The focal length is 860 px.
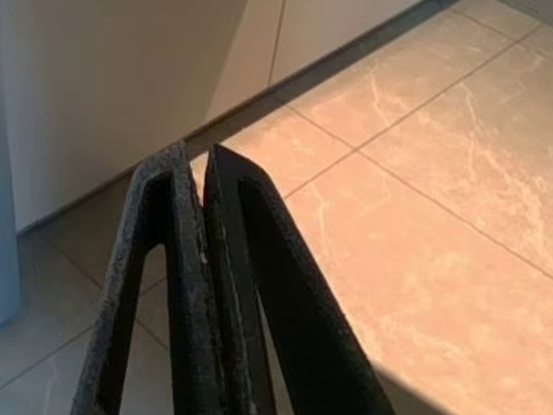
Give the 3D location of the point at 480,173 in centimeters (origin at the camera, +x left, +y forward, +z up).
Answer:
(-36.5, 165.3, 6.4)

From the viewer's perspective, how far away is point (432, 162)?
165.8 centimetres

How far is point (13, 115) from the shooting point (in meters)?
1.128

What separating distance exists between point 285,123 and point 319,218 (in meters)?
0.252

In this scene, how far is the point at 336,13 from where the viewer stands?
1.646 m

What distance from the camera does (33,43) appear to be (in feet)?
3.542

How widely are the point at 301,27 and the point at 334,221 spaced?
1.174ft

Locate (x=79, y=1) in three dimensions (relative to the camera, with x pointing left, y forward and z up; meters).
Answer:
(0.263, 1.105, 0.274)

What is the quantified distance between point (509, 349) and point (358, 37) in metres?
0.701

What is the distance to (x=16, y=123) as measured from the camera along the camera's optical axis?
114.0 cm

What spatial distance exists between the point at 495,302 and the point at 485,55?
2.228ft

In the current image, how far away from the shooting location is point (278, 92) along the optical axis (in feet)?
5.705

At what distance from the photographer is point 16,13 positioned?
1033 millimetres

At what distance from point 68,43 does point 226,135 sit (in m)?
0.525

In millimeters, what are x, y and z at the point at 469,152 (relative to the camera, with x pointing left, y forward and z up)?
(-354, 1690, 105)

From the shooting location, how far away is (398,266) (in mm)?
1469

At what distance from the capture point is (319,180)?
1.581 metres
